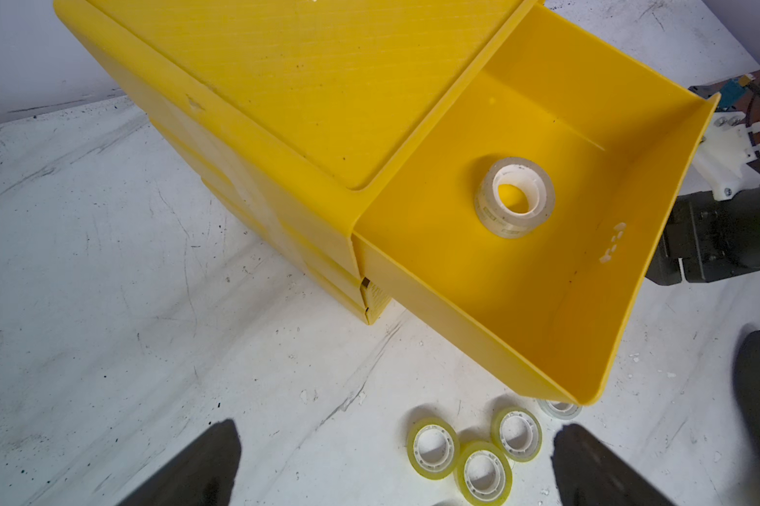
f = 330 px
Prompt: Tell me how to nudge the arm so it's aiming right at the yellow-green tape roll seen at (x=432, y=444). A rough figure will do.
Response: The in-plane displacement between the gripper axis and the yellow-green tape roll seen at (x=432, y=444) amounts to 3 cm right and 20 cm down.

Prompt: How far is it, along the gripper's heading, from the fingertips to the yellow-green tape roll seen at (x=432, y=444)? A rough figure will do.
Response: Depth-wise, along the approach, the yellow-green tape roll seen at (x=432, y=444) lies in front of the fingers by 14 cm.

